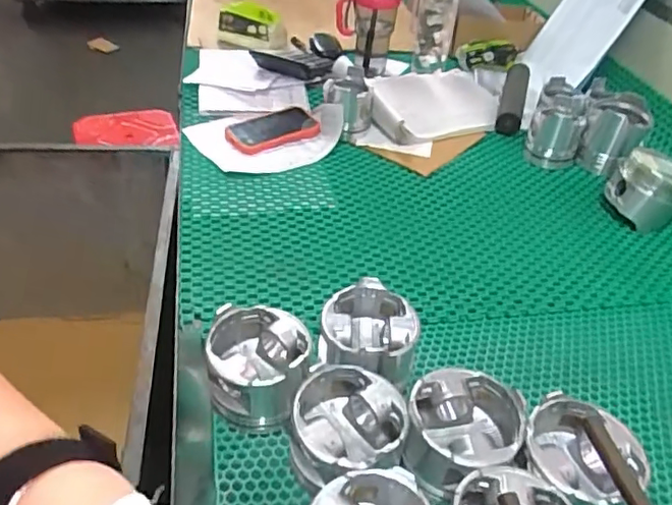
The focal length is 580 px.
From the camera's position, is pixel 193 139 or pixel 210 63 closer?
pixel 193 139

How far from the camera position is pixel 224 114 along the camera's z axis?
3.505 ft

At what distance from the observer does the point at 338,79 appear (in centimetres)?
104.3

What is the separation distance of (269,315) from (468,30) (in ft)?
3.632

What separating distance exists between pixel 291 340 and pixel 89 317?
1094mm

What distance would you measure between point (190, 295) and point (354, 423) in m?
0.284

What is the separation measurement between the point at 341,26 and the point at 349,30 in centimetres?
1.9

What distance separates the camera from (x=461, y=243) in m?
0.830

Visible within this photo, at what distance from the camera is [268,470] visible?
54.3 centimetres

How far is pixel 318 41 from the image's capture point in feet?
4.444

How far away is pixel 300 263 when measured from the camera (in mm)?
786

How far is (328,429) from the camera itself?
50.1 centimetres

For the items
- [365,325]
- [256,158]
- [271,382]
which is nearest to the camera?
[271,382]

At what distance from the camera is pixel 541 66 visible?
1299 mm

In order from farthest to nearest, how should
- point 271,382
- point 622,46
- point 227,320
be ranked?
point 622,46 → point 227,320 → point 271,382

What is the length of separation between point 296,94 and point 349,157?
0.205 meters

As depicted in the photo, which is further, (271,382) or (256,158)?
(256,158)

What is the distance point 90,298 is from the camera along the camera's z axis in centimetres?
148.5

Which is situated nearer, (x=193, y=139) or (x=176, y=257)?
(x=176, y=257)

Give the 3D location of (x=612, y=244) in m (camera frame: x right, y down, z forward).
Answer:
(0.412, -0.011, 0.862)

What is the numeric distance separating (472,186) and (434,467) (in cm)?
52.2

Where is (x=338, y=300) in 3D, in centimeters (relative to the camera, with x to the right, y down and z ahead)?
(0.3, 5.2, 62.6)

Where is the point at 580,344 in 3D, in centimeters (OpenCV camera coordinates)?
(30.2, 11.4, 71.5)
